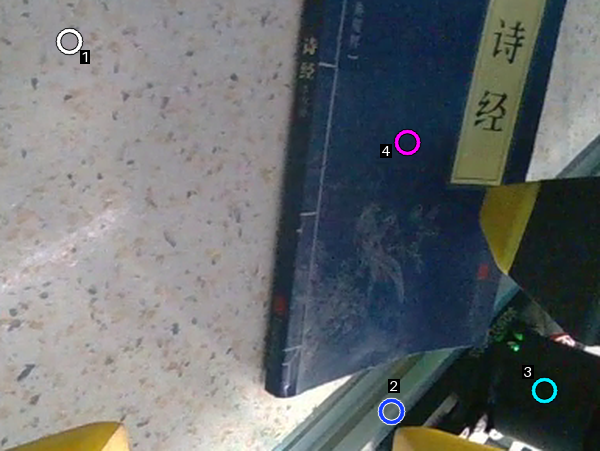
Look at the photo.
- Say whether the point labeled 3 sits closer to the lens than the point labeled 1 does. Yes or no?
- no
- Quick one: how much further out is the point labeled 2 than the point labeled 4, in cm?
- 6.7 centimeters
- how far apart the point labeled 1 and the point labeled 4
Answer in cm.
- 13.3 centimeters
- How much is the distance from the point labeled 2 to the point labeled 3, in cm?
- 8.8 centimeters
